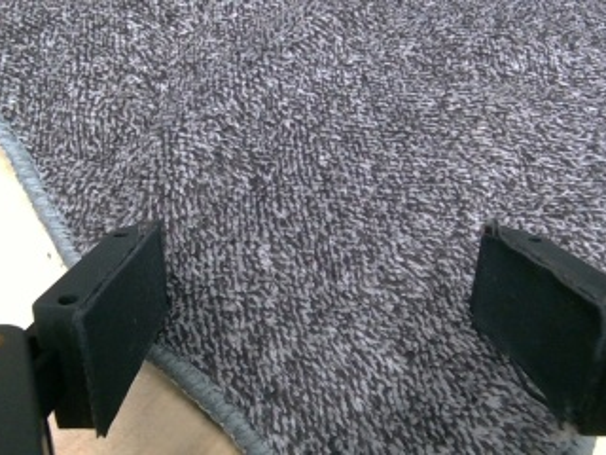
farther object (point x=177, y=184 | point x=48, y=351)	Point x=177, y=184.
farther object (point x=122, y=133 | point x=447, y=72)	Point x=447, y=72.
farther object (point x=258, y=129 | point x=180, y=387)	Point x=258, y=129.
